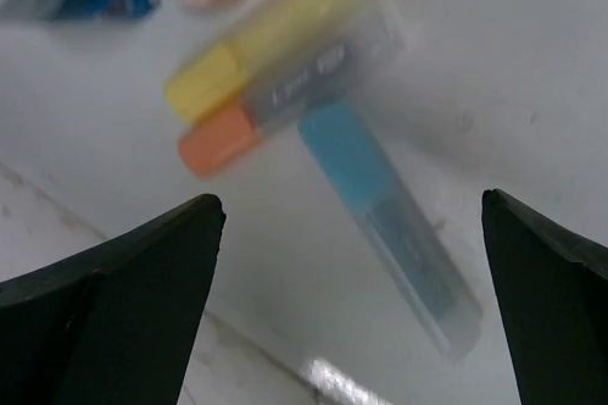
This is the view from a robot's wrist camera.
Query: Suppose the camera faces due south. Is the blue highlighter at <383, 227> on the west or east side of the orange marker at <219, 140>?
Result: west
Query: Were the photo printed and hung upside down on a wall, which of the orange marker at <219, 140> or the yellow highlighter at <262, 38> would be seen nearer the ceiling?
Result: the orange marker
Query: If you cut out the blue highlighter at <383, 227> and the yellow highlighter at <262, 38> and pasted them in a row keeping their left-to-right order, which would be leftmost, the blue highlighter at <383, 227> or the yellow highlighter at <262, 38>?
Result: the yellow highlighter
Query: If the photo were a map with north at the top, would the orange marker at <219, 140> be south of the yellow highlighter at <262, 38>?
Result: yes
